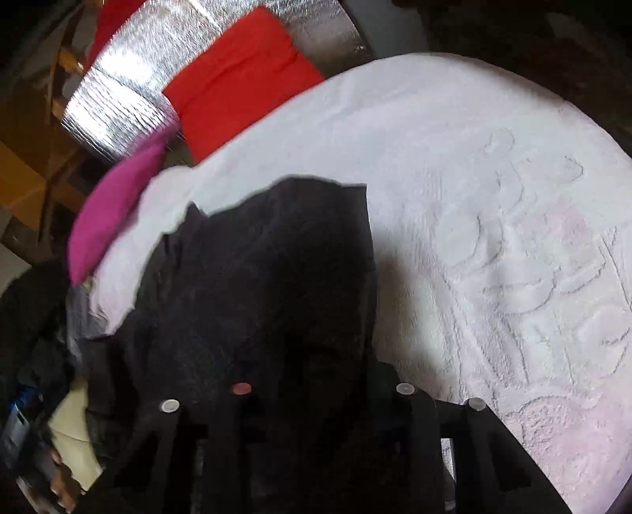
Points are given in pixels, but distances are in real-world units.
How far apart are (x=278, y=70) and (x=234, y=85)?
0.369 feet

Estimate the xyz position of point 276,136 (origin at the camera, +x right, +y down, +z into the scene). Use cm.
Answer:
(-6.1, -19.7, 29.2)

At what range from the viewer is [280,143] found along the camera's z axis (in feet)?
0.88

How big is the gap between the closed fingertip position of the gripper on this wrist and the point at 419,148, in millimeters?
152

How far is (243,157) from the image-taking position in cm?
31.3

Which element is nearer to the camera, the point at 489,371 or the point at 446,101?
the point at 489,371

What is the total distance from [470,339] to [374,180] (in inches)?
4.75

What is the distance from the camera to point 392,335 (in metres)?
0.11

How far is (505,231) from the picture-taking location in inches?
3.87

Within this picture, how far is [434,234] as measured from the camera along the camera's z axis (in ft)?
0.39

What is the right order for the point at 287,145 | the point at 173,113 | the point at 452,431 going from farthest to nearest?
the point at 173,113
the point at 287,145
the point at 452,431

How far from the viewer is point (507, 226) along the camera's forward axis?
0.323ft

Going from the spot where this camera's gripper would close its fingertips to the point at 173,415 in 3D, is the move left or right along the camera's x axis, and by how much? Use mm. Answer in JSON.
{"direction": "left", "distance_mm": 49}

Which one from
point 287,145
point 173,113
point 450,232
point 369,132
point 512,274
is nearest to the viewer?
point 512,274

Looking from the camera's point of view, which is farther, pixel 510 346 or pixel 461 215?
pixel 461 215

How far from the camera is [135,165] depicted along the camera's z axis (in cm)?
44.5

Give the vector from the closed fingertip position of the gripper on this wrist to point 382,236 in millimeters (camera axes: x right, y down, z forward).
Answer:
(35, -61, 8)

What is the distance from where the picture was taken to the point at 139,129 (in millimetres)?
549

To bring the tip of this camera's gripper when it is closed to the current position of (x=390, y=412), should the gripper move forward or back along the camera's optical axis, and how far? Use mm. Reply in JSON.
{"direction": "back", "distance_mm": 60}

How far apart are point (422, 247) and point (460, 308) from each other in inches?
1.54

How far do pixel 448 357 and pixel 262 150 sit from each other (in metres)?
0.32

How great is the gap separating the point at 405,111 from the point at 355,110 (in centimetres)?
6.5

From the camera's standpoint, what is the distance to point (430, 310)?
0.11m

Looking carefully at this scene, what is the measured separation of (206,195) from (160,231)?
0.17 m

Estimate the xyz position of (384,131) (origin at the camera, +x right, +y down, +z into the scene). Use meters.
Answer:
(0.055, -0.127, 0.178)

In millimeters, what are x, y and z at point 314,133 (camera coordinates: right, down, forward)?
(-7, -160, 235)

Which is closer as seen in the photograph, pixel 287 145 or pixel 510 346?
pixel 510 346
